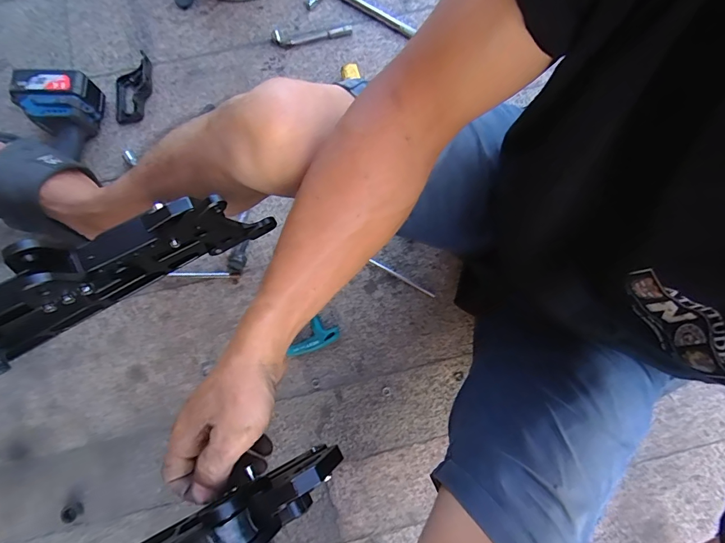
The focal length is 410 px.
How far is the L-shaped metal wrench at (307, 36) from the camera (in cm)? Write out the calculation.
Edge pixels: (271, 38), (352, 33)
Real size parallel to the image plane ≈ 14.3 cm
Size in the image = √((352 - 271)² + (38 - 33)²) = 81 px
Distance = focal length × real size / size in the image = 410 × 14.3 / 81 = 72.4 cm
